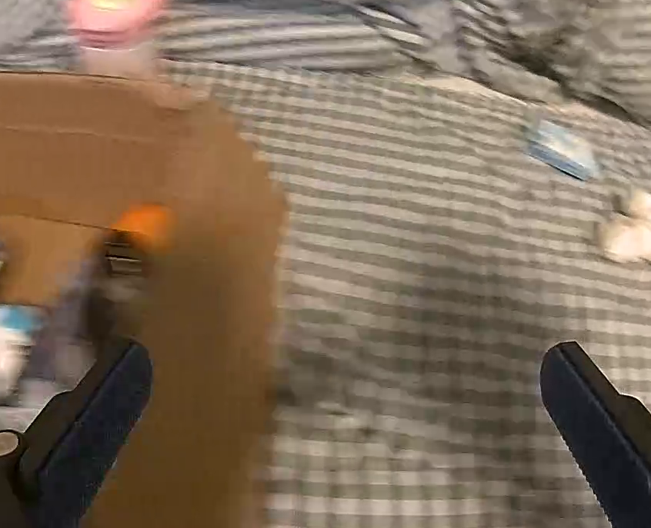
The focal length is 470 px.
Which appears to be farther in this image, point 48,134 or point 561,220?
point 561,220

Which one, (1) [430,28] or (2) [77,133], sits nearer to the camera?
(2) [77,133]

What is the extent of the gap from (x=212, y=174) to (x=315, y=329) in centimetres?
13.7

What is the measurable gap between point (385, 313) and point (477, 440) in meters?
0.109

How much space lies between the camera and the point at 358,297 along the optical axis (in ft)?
1.089

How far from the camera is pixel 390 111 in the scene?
44.5cm

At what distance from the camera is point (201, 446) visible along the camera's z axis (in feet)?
0.605

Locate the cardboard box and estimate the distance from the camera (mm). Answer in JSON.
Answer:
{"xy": [41, 160], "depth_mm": 283}

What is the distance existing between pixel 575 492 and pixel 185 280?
0.897 feet

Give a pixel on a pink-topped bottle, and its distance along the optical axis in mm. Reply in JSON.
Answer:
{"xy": [114, 21], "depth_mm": 311}

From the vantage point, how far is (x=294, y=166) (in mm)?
396

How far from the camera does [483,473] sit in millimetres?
266

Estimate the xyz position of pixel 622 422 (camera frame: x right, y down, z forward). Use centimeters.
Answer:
(5.4, 3.1, 7.1)

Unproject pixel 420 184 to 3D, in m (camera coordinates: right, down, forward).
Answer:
(0.081, -0.067, 0.397)

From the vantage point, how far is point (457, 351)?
31.3cm

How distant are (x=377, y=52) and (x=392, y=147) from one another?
0.121 metres

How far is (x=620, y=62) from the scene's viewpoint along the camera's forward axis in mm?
398

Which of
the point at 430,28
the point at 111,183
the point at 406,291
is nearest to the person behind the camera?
the point at 111,183

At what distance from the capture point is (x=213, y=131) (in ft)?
0.734
